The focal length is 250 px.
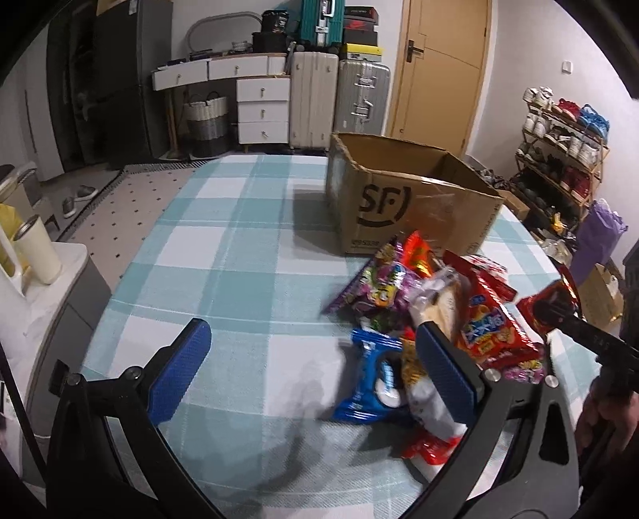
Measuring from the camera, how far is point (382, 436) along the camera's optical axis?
162 millimetres

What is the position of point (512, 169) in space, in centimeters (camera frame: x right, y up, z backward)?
(216.6, 88.6, -190.0)

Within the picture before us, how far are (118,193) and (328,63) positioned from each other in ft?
6.36

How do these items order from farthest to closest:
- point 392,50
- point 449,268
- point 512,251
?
point 392,50 > point 512,251 > point 449,268

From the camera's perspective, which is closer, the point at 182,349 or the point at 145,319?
the point at 182,349

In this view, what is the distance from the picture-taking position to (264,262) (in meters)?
0.31

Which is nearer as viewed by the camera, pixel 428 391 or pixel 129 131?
pixel 428 391

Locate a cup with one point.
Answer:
(38, 255)

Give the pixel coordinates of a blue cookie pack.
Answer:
(371, 379)

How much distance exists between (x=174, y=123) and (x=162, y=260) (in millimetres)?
2146

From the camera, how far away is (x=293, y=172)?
0.52 metres

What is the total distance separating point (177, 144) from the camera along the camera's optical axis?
1.91 metres

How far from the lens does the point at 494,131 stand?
2127 mm

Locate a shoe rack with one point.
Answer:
[559,139]

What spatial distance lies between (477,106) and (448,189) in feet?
10.98

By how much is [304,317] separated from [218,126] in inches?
81.77

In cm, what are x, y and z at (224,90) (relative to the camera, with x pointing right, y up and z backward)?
(-79.9, 144.7, -175.0)

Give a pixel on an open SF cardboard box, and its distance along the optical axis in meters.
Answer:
(403, 199), 0.275 meters

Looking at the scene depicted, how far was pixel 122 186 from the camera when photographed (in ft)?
5.13

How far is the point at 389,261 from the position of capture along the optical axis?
23.6 cm

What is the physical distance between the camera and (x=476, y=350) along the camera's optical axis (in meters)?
0.18
